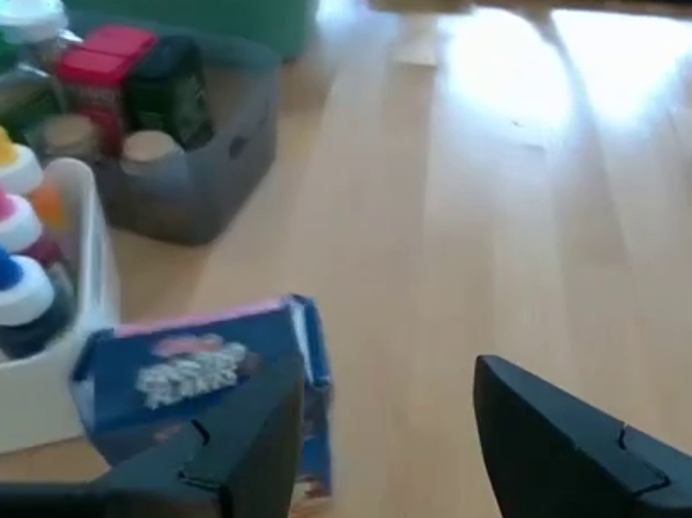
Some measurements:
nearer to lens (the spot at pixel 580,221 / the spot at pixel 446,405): spot at pixel 446,405
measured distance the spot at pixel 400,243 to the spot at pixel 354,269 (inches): 1.6
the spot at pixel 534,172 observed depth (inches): 17.3
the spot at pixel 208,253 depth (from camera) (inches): 14.7
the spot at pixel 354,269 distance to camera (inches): 14.4
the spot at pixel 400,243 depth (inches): 15.1
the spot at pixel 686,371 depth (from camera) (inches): 12.5
